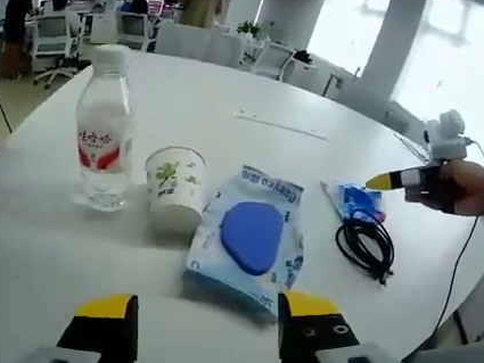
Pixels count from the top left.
Q1. Roughly how long would you say the paper cup near x=177, y=167 is?
A1. 9.3 centimeters.

Q2. How wide is the paper cup near x=177, y=167, so I know how far to open the claw?
A2. 5.6 centimeters.

